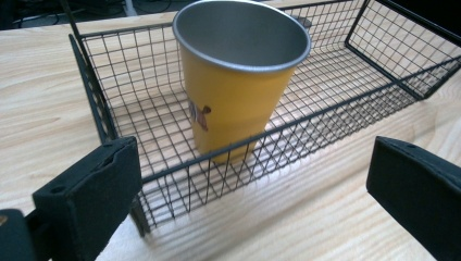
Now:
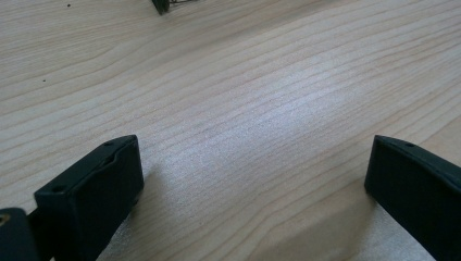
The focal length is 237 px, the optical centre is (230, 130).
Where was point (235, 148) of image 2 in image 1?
out of view
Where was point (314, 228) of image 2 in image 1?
out of view
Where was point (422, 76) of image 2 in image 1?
out of view
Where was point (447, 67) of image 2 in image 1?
out of view
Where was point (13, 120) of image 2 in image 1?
out of view
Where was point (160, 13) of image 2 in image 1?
[142, 233]
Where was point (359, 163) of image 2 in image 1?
out of view
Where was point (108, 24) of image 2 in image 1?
hidden
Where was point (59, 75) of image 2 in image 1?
out of view
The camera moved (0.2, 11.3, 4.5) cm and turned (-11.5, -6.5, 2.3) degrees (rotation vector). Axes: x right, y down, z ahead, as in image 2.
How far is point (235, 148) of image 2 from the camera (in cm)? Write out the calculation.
Same point in image 1: out of view, so can't triangulate
Depth ≈ 10.6 cm
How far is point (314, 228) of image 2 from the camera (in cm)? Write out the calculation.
Same point in image 1: out of view, so can't triangulate
Depth ≈ 9.1 cm
